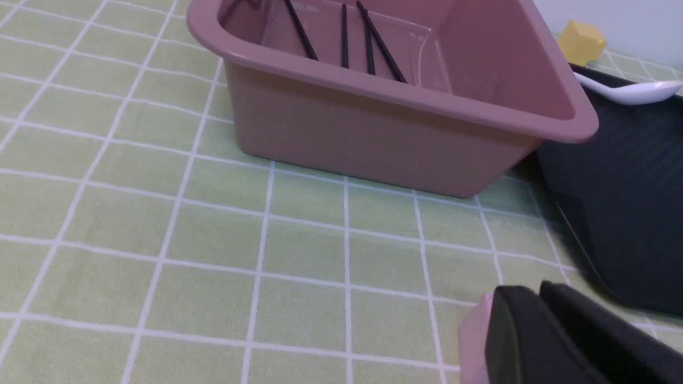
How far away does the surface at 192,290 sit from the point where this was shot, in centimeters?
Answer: Approximately 23.8cm
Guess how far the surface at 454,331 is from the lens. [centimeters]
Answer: Approximately 26.4cm
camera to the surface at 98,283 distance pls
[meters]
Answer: Approximately 0.227m
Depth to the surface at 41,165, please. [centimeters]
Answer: Approximately 26.5cm
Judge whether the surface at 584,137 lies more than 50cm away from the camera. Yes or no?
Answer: No
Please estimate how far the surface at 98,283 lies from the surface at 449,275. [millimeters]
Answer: Approximately 186mm
